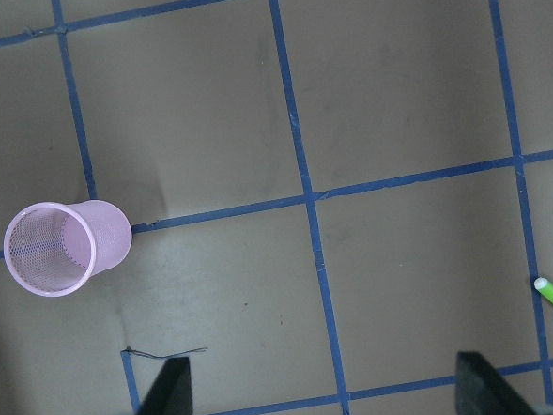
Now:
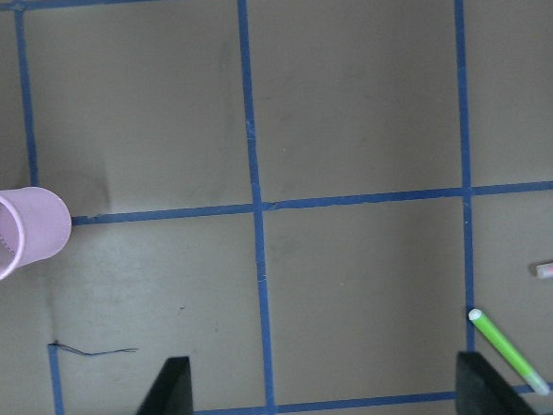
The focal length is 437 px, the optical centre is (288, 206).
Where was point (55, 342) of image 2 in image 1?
[128, 348]
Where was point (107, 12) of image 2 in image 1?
[145, 25]
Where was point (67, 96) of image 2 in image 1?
[115, 110]
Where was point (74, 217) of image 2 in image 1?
[134, 225]
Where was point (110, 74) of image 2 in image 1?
[154, 84]
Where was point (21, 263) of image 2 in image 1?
[93, 272]
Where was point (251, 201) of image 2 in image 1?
[302, 192]
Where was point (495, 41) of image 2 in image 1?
[531, 5]
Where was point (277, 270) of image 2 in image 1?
[335, 258]
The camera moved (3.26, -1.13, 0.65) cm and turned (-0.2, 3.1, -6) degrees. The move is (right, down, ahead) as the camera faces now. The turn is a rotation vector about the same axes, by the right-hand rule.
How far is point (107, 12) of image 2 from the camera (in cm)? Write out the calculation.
Same point in image 1: (145, 25)
Lens distortion: small
With the camera's turn undone = (145, 25) rotated by (0.2, -3.1, 6) degrees = (139, 4)
Disparity in x = 139 - 107 = 32 px
Pixels from centre = 139 - 288 = -149 px
Depth = (focal length × move right - pixels from centre × move ahead) / disparity = (437 × 3.26 - (-149) × 0.65) / 32 = (1424.62 - (-96.85)) / 32 = 1521.47 / 32 = 47.5 cm
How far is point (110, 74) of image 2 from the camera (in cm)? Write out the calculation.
Same point in image 1: (154, 84)
Lens distortion: small
With the camera's turn undone = (154, 84) rotated by (0.2, -3.1, 6) degrees = (142, 65)
Disparity in x = 142 - 110 = 32 px
Pixels from centre = 142 - 288 = -146 px
Depth = (focal length × move right - pixels from centre × move ahead) / disparity = (437 × 3.26 - (-146) × 0.65) / 32 = (1424.62 - (-94.9)) / 32 = 1519.52 / 32 = 47.5 cm
